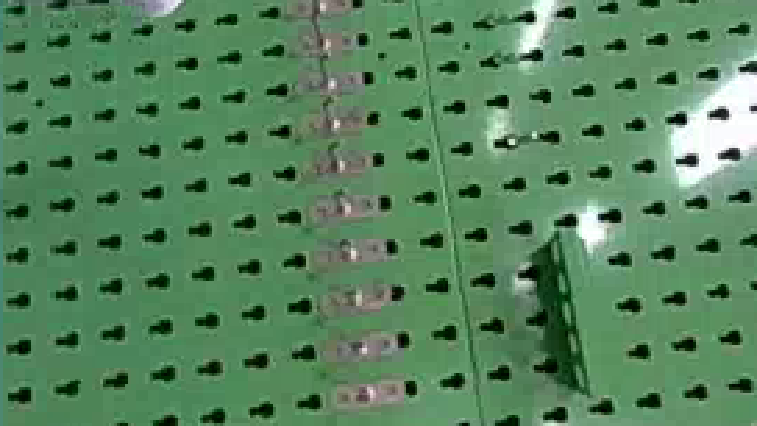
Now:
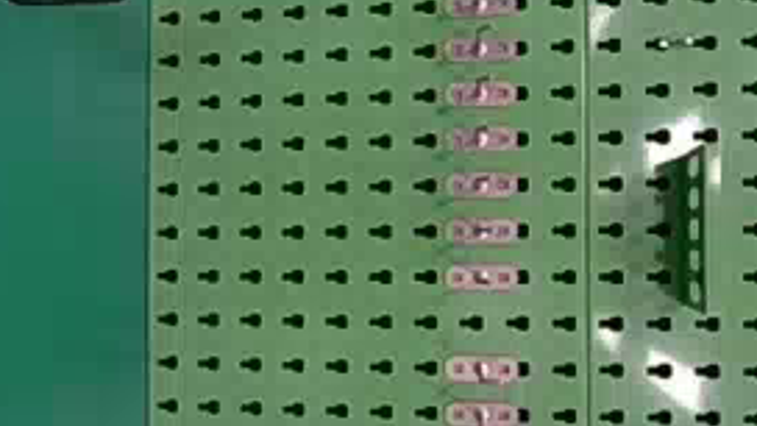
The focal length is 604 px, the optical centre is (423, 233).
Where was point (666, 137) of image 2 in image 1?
[529, 228]
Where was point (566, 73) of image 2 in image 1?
[427, 179]
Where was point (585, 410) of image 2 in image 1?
out of view
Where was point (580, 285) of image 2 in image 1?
[469, 387]
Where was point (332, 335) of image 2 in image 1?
out of view
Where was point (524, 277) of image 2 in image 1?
[412, 387]
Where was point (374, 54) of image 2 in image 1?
[234, 182]
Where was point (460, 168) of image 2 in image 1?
[334, 286]
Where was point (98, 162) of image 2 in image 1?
out of view
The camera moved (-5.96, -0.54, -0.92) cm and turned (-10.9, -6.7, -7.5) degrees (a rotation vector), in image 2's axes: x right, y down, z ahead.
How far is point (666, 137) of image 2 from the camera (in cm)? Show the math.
Match in image 1: (529, 228)
Lens distortion: small
Without the rotation = (529, 228) rotated by (10.9, 6.7, 7.5) degrees = (614, 129)
Shift in x = 614 − 666 = -52 px
Pixels from centre = 614 − 423 = 191 px
Depth = (focal length × move right − pixels from centre × move ahead) / shift = (604 × (-5.96) − 191 × (-0.92)) / (-52) = (-3599.84 − (-175.72)) / (-52) = -3424.12 / (-52) = 65.8 cm
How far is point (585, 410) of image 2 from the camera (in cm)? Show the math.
Match in image 1: out of view, so can't triangulate
Estimated depth ≈ 64.7 cm
